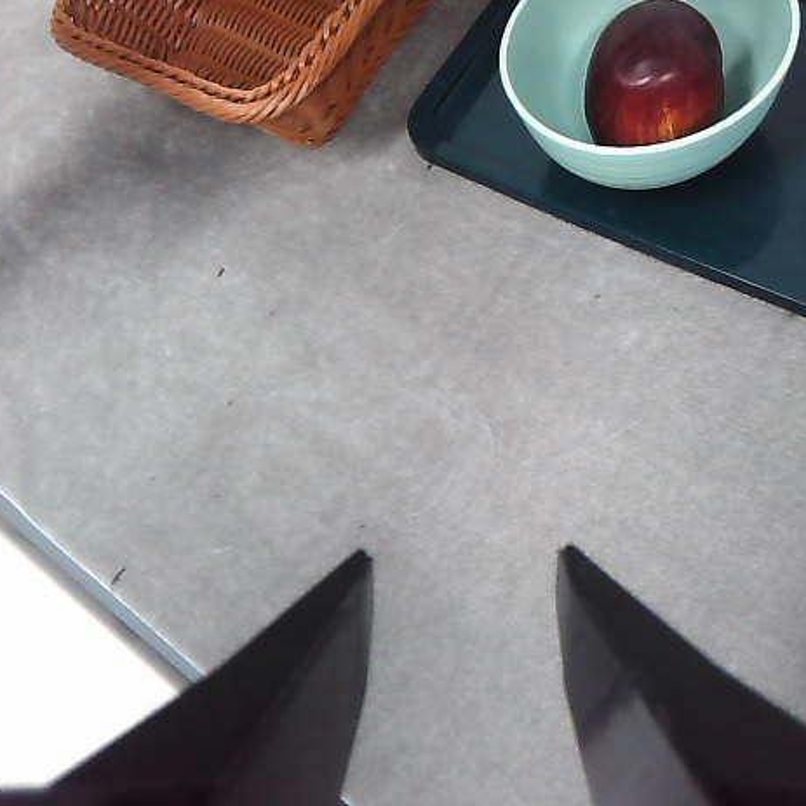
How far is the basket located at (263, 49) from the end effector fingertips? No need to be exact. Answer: 42 centimetres
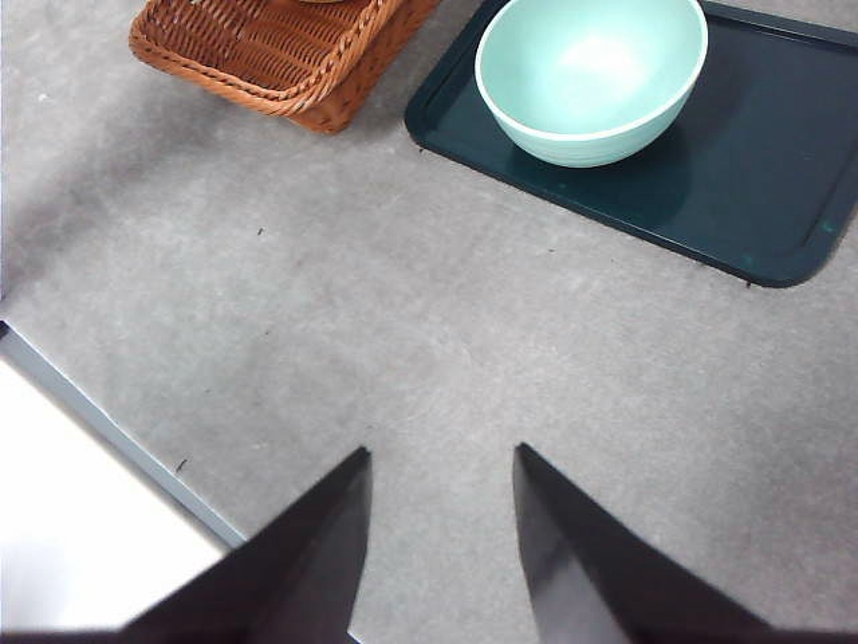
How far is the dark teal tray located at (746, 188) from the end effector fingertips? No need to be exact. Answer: 28 centimetres
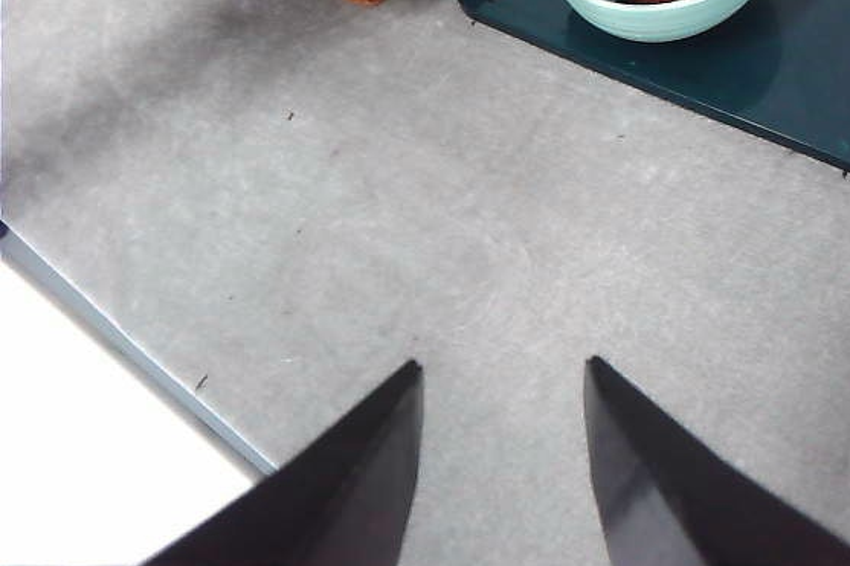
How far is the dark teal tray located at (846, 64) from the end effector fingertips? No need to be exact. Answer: 28 centimetres
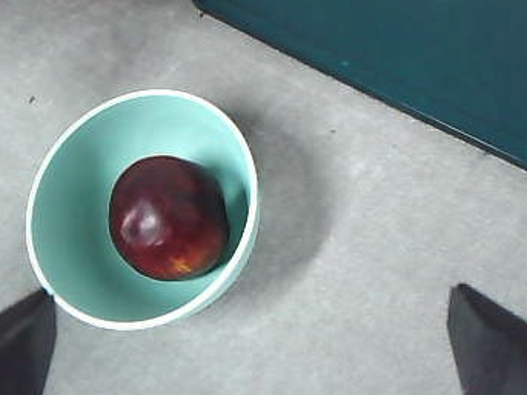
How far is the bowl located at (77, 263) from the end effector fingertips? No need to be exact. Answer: 25 centimetres
